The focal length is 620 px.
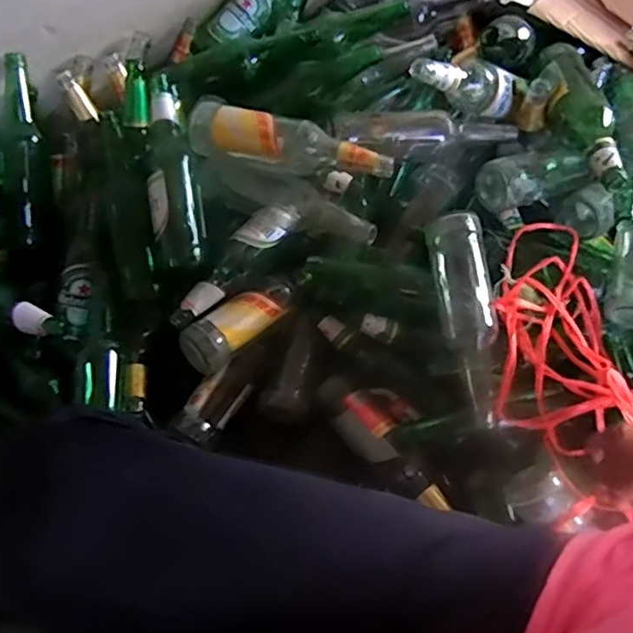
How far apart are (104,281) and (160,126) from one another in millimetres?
215

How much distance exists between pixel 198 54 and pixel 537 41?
480 mm

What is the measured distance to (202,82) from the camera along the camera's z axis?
90.6 cm

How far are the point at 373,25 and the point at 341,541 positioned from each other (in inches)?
31.84

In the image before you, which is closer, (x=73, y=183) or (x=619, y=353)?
(x=619, y=353)

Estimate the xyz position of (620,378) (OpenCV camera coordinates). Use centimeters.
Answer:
(34.9, 7.2, 71.7)

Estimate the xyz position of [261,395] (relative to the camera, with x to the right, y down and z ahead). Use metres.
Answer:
(-0.075, 0.108, 0.849)

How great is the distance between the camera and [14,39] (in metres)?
0.82

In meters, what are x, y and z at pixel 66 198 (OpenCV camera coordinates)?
(-0.366, -0.173, 0.907)

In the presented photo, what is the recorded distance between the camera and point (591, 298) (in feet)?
2.53

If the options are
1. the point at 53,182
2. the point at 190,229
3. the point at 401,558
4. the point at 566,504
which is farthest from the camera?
the point at 53,182

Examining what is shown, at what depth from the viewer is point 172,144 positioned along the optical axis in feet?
2.67

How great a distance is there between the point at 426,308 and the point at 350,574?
1.601ft

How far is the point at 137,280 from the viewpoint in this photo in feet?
2.71

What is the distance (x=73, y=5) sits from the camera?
82.9 centimetres

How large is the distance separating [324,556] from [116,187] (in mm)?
609

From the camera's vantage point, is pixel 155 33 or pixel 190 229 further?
pixel 155 33

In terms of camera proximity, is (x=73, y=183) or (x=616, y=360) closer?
(x=616, y=360)

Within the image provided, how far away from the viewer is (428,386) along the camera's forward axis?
838 mm

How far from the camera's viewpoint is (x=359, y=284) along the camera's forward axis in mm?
846

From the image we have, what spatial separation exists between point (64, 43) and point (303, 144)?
37.7 cm

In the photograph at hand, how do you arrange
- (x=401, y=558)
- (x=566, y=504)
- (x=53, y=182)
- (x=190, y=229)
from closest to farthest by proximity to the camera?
1. (x=401, y=558)
2. (x=566, y=504)
3. (x=190, y=229)
4. (x=53, y=182)

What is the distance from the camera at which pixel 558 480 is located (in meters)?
0.73
